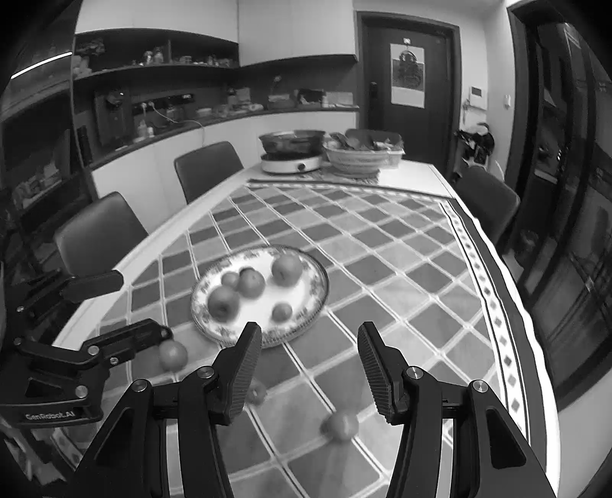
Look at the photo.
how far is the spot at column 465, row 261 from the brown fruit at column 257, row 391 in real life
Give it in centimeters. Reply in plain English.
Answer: I get 43.4 centimeters.
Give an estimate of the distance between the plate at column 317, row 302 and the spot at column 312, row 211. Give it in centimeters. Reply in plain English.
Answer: Best guess: 31.4 centimeters.
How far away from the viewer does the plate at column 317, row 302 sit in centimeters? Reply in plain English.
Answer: Its depth is about 32.2 centimeters.
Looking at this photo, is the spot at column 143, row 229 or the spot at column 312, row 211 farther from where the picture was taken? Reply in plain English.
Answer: My answer is the spot at column 143, row 229.
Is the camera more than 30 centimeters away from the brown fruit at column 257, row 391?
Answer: no
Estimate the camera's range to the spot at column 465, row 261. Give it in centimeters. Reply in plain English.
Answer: The depth is 40.1 centimeters.
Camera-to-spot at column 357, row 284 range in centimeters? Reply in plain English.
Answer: Estimated at 36.8 centimeters.
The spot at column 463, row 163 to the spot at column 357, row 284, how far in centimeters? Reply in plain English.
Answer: About 207.0 centimeters, straight-line.
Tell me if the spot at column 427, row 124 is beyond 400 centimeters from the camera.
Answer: no
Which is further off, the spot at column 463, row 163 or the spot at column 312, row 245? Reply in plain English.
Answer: That's the spot at column 463, row 163.
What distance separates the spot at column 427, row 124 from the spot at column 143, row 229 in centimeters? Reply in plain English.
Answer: I'd say 244.0 centimeters.
